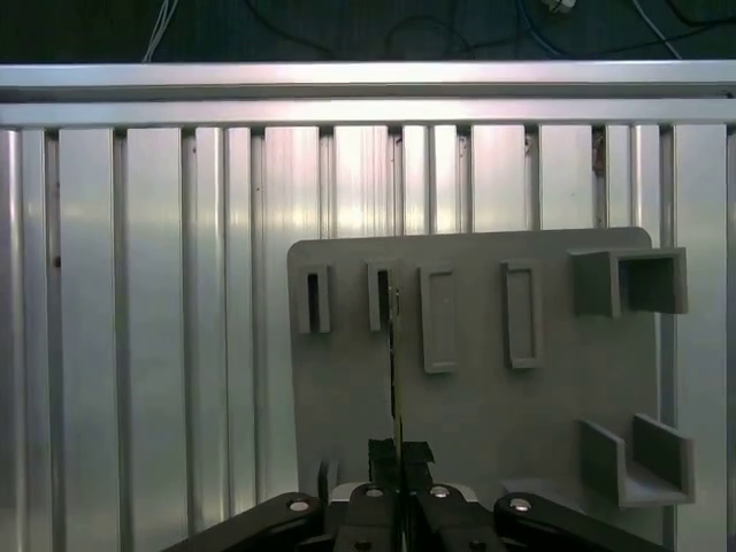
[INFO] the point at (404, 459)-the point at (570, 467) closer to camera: The point at (404, 459).
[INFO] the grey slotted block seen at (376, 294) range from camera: 0.235 m.
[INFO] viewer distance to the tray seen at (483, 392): 0.256 m.
